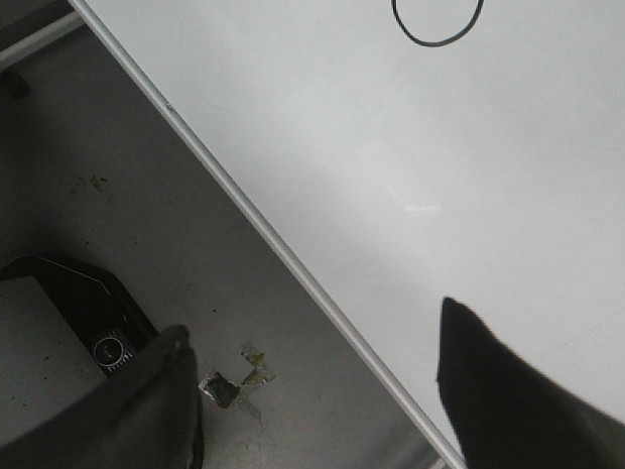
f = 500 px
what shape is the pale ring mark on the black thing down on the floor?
a circle
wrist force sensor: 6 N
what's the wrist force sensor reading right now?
6 N
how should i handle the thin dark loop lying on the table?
pinch it gently and lift, don't yank it
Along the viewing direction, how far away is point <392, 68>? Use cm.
32.8 cm.
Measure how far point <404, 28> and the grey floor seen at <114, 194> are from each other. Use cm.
99.0 cm.
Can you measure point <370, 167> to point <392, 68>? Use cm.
7.4 cm.
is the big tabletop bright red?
no, the tabletop is white.
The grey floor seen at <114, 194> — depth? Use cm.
115.6 cm.
